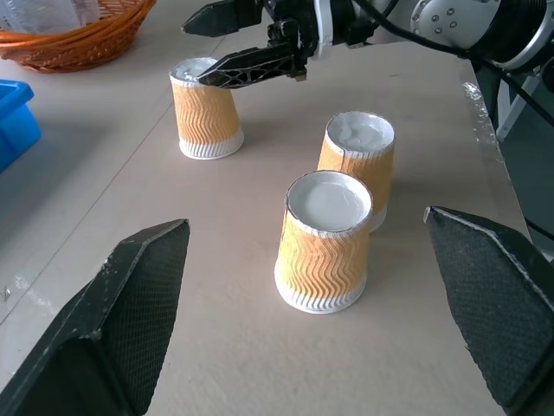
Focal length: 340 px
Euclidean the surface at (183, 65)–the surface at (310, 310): 23.7 cm
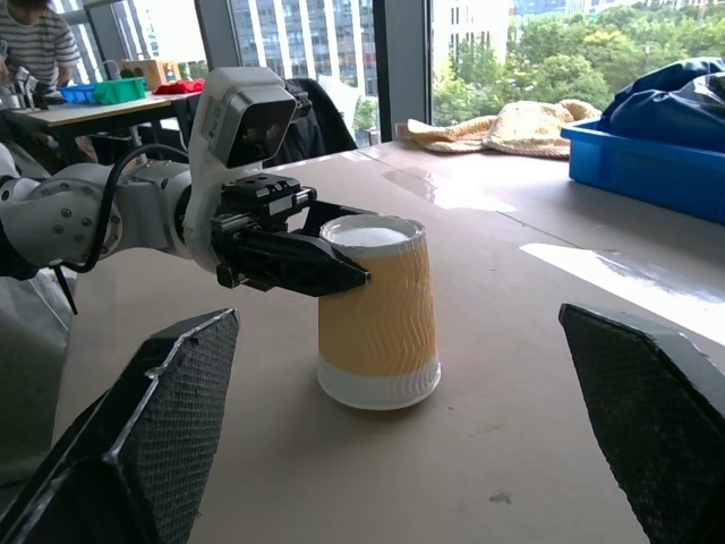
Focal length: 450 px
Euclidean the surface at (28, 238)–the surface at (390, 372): 23.2 cm
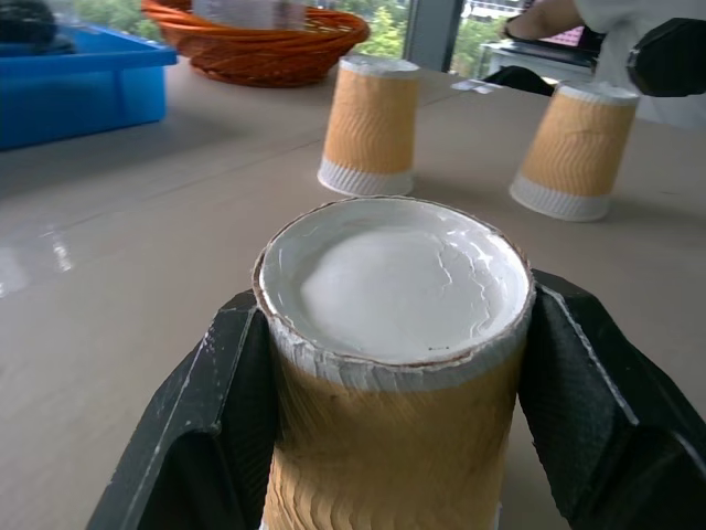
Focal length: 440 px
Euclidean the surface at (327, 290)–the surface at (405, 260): 2.0 cm
